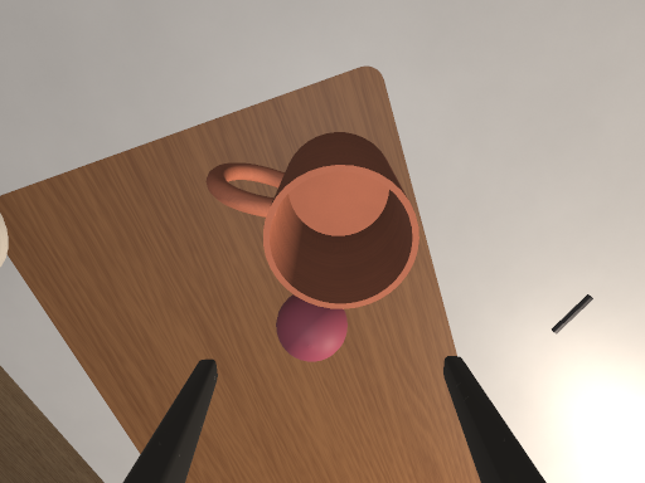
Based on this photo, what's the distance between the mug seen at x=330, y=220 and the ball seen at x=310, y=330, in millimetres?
72 millimetres
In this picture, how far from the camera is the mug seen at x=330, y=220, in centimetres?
28.7 centimetres
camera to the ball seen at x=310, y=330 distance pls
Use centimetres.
27.1 centimetres
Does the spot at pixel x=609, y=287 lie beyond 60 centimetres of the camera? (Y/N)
N
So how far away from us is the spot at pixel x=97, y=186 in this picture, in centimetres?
28.6 centimetres
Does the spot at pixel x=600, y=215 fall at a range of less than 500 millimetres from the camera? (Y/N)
Y
